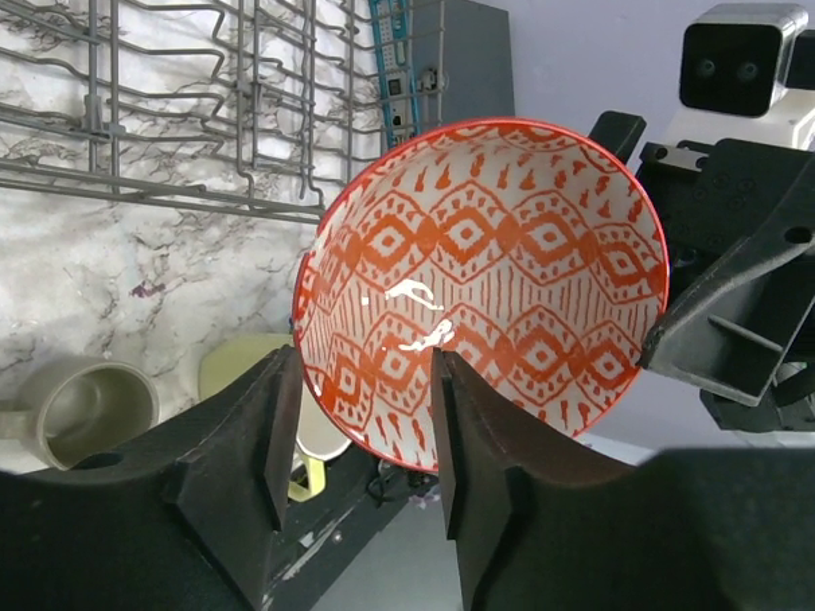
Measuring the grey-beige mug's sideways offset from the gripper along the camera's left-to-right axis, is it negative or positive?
Negative
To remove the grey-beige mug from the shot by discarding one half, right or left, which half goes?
Left
